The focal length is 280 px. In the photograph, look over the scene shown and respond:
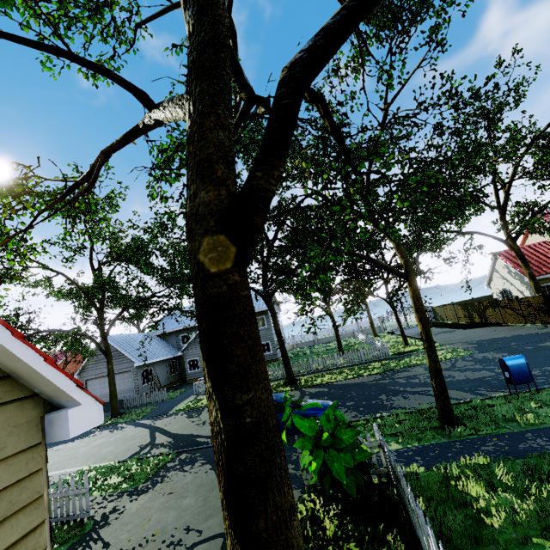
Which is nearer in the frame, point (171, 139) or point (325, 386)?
point (171, 139)

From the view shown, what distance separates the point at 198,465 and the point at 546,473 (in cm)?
925

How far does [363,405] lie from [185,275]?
1486 centimetres

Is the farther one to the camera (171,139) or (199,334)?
(171,139)

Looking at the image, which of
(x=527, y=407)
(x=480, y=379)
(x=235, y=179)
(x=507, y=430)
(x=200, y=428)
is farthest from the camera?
(x=200, y=428)

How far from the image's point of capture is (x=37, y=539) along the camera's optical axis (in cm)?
271

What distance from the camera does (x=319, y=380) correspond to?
18.4 metres

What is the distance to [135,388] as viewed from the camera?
2562 cm

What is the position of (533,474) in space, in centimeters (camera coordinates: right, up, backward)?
(508, -393, -541)

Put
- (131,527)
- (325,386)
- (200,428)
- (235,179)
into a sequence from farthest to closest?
(325,386) > (200,428) > (131,527) > (235,179)

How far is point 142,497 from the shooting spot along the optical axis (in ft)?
26.2

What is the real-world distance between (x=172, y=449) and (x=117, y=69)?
1357 cm

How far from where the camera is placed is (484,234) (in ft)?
77.3

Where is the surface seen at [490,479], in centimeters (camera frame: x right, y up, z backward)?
(440, -417, -562)

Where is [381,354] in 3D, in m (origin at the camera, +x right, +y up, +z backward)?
(8.19, -6.08, -21.05)

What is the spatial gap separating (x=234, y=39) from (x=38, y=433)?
316 inches

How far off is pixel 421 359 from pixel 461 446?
1186cm

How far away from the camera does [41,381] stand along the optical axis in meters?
2.93

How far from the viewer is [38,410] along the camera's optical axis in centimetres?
302

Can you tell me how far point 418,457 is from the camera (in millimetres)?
6953

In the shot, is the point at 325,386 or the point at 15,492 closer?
the point at 15,492

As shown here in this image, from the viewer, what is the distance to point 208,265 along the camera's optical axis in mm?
1740

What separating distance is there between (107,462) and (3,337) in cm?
1243
